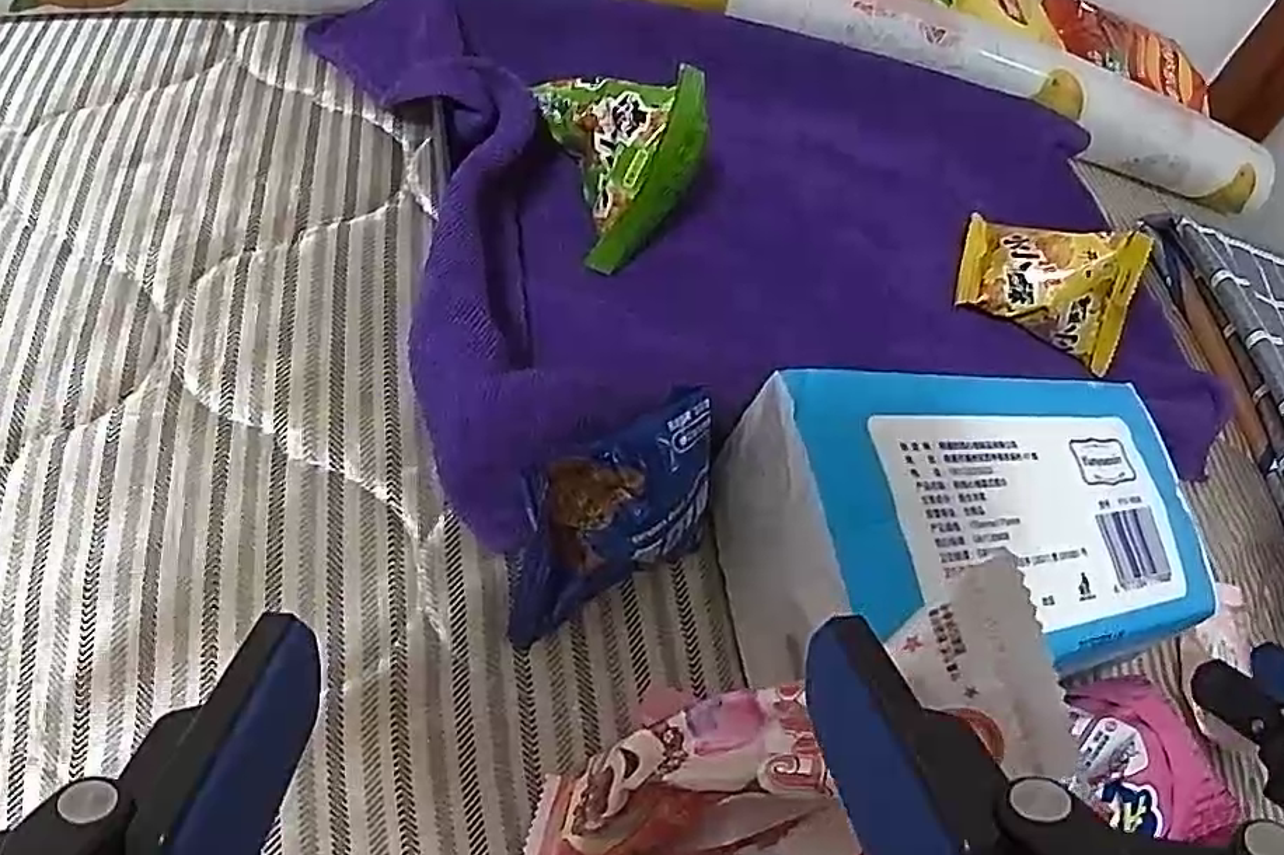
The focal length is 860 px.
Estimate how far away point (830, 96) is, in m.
0.376
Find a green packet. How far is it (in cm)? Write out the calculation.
Position in the image: (635, 138)
Edge pixels: (618, 80), (637, 253)
Span in the image = √((637 - 618)² + (253 - 80)²) = 174 px
Actual span ≈ 5.9 cm
Depth = focal length × actual span / span in the image = 860 × 5.9 / 174 = 29.2 cm
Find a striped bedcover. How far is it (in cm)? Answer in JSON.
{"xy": [52, 397], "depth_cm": 21.4}
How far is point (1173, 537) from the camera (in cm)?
21.8
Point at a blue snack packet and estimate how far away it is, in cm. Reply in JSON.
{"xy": [620, 505], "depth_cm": 20.5}
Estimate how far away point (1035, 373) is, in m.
0.322
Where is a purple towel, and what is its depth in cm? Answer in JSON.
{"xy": [845, 175], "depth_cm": 36.3}
